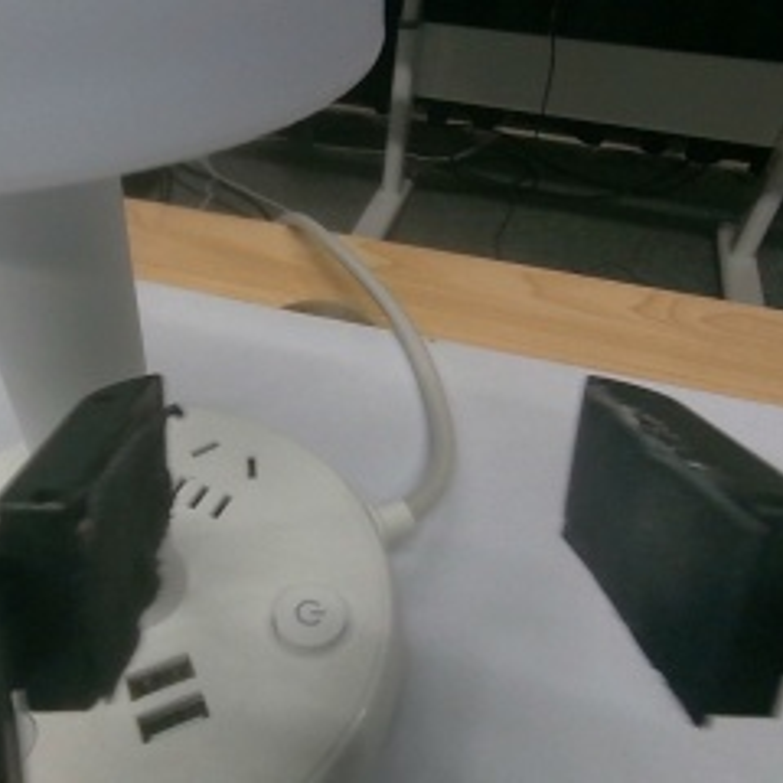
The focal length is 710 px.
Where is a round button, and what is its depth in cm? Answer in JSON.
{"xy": [308, 611], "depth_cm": 15.0}
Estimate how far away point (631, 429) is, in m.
0.083
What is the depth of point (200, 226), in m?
0.371
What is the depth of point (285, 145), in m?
1.842
